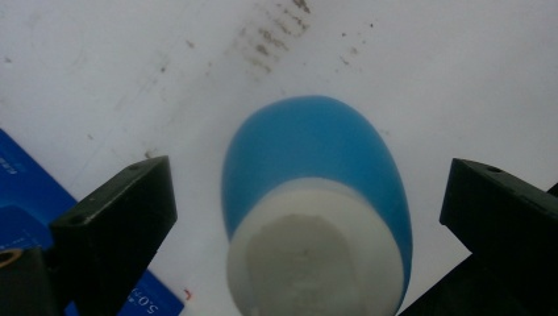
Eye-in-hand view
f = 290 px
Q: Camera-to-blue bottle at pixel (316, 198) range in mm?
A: 51 millimeters.
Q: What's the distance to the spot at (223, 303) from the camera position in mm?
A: I'd estimate 265 millimeters.
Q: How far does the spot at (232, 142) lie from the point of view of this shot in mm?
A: Estimated at 237 millimeters.
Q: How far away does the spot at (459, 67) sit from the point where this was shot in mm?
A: Somewhere near 212 millimeters.
